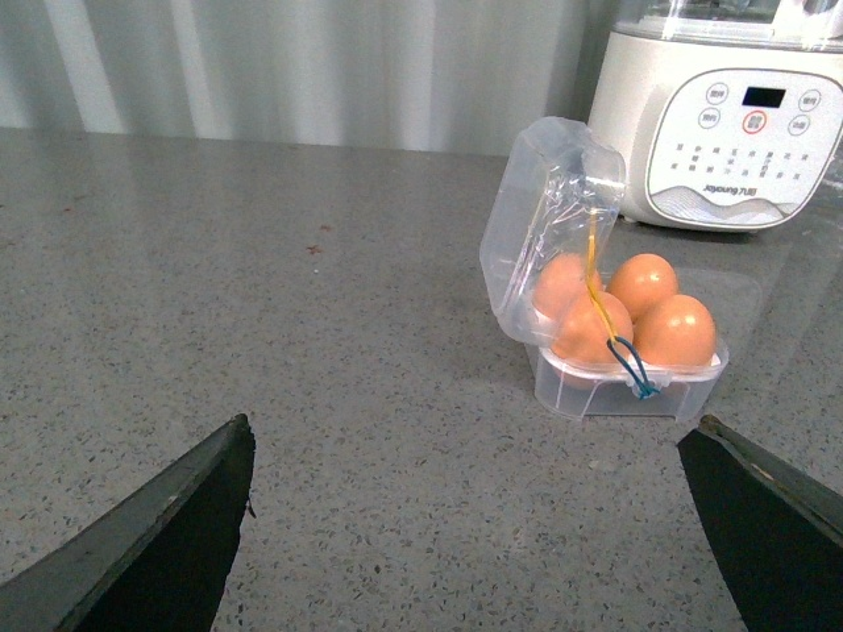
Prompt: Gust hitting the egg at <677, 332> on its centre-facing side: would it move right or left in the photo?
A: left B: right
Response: B: right

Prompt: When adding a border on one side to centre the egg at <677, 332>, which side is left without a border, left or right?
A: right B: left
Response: B: left

